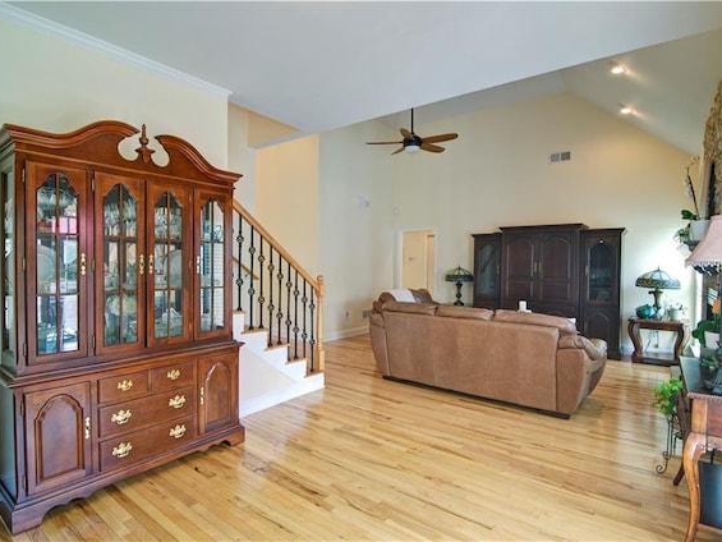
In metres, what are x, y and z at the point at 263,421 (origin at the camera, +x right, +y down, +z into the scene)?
(-0.88, 1.35, 3.69)

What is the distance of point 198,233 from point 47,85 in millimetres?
1276

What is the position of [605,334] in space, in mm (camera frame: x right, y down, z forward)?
(3663, 950, 6298)

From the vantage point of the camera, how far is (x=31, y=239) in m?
2.20

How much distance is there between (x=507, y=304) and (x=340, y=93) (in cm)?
488

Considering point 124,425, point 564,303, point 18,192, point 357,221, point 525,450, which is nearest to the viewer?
point 18,192

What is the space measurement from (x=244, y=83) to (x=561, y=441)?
12.7 ft

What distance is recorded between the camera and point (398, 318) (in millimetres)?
4742

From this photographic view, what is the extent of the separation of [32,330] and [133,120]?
162 cm

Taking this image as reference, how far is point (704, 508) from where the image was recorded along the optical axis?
7.31 feet

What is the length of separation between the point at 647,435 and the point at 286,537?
10.1ft

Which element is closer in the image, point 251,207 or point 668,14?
point 668,14

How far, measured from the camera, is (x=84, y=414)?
2372 millimetres

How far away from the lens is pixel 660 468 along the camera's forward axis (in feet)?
9.56

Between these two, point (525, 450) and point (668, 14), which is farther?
point (525, 450)

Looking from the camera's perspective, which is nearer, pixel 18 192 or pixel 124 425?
pixel 18 192

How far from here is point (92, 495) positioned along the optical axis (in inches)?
97.6

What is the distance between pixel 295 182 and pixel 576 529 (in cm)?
609

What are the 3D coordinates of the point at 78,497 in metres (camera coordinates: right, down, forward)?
(-1.63, 1.31, 2.35)

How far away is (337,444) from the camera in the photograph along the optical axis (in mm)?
3264

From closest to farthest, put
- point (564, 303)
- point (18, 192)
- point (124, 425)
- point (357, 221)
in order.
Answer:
point (18, 192) < point (124, 425) < point (564, 303) < point (357, 221)

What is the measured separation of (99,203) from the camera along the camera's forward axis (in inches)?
96.6

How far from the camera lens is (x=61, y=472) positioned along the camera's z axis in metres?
2.29
